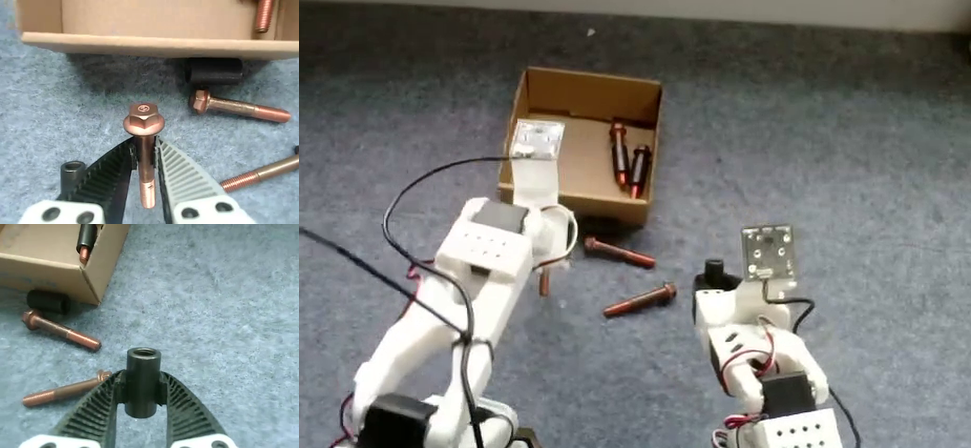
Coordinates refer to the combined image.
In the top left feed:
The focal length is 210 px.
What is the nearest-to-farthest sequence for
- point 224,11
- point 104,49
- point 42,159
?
1. point 104,49
2. point 224,11
3. point 42,159

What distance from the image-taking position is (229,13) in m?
0.14

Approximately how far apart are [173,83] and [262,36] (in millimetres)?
69

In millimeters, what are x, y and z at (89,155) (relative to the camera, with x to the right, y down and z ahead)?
(-46, 34, 164)

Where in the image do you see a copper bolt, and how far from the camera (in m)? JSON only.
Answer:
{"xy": [144, 122], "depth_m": 0.110}

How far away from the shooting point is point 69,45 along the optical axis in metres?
0.10

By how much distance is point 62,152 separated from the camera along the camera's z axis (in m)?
0.16

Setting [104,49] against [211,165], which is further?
[211,165]

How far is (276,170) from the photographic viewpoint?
0.16m

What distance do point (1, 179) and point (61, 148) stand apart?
55mm

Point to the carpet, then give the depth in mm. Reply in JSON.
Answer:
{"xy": [56, 103], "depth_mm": 157}

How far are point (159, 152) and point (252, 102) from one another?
87mm

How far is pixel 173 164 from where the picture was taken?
0.11 m

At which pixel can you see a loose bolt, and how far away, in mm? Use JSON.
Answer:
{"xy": [238, 107], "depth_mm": 150}

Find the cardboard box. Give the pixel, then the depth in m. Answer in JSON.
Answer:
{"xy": [140, 44], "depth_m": 0.101}

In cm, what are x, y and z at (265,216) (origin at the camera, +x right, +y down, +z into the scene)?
(9.5, 8.6, 17.4)

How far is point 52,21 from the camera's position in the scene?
127 millimetres

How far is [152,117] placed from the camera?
0.364 ft

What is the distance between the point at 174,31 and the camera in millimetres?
147

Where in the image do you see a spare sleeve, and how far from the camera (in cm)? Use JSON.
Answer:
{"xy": [214, 71], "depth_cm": 13.9}

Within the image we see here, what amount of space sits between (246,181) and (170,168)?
0.09 m

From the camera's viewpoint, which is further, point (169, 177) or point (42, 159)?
point (42, 159)
